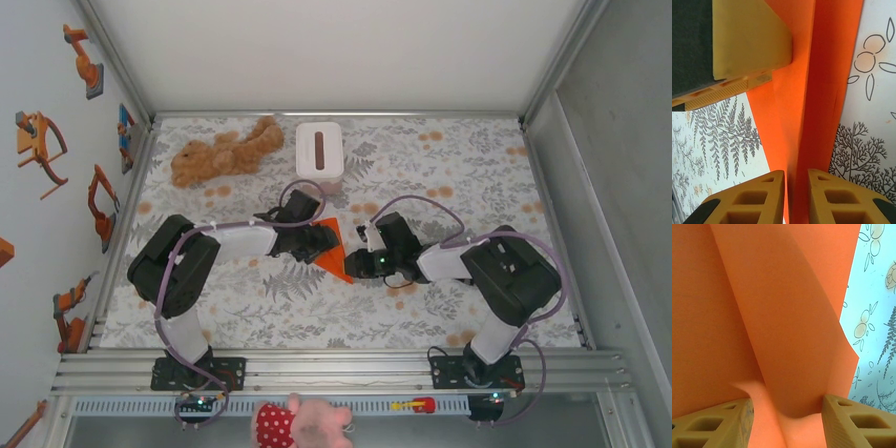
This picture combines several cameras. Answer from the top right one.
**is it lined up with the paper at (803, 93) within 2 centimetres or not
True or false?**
false

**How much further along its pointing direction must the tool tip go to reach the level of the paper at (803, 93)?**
Close to 0.9 centimetres.

